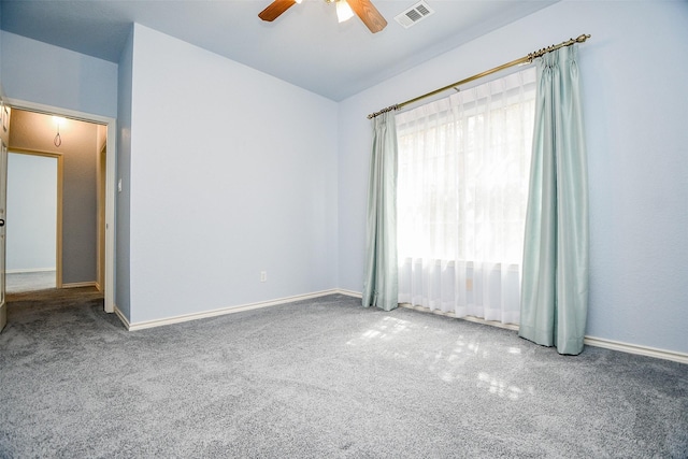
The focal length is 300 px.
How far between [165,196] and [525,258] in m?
3.04

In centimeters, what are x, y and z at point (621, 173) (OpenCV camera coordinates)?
(189, -38, 201)

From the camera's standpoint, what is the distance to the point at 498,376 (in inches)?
65.6

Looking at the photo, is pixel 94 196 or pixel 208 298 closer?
pixel 208 298

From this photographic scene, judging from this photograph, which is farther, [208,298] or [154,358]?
[208,298]

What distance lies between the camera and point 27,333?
2359mm

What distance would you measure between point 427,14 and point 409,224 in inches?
73.2

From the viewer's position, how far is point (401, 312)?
307cm

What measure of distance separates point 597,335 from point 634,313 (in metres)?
0.27

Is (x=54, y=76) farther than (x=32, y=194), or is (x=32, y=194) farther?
(x=32, y=194)

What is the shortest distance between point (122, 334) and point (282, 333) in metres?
1.26

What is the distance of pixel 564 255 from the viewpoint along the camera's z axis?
79.7 inches

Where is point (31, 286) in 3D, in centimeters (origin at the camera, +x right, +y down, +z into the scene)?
(-480, 88, 454)

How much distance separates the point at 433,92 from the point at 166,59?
249 centimetres

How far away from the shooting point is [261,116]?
10.9 ft

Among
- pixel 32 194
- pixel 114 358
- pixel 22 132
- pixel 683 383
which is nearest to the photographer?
pixel 683 383

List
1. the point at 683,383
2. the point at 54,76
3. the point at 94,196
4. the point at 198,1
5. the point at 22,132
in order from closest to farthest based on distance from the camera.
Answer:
the point at 683,383
the point at 198,1
the point at 54,76
the point at 22,132
the point at 94,196

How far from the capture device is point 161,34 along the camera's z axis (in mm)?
2648

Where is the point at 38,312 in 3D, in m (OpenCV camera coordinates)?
(-3.13, 0.85, 3.03)

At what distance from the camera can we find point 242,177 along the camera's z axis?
3145mm

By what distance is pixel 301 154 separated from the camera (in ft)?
12.1

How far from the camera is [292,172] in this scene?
142 inches

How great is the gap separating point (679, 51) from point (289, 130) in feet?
10.7
